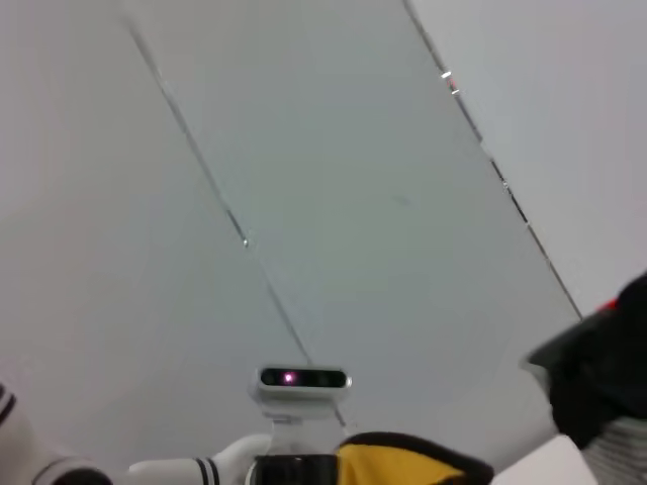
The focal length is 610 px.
sensor-to-spot at pixel [144, 288] distance (mm) ... 874
the spot at pixel [322, 161] depth estimate (mm) ... 938
the spot at pixel [380, 58] → the spot at pixel [322, 161] length (mm) ... 184
camera range to the spot at pixel [24, 186] (mm) ... 859
measured distance the spot at pixel [421, 414] to the spot at pixel [192, 451] (mm) ... 340
range to the spot at pixel [192, 451] (mm) ... 864
the spot at pixel [24, 186] / the spot at pixel [547, 131] distance (mm) ... 730
depth at the spot at pixel [547, 131] (mm) ... 858
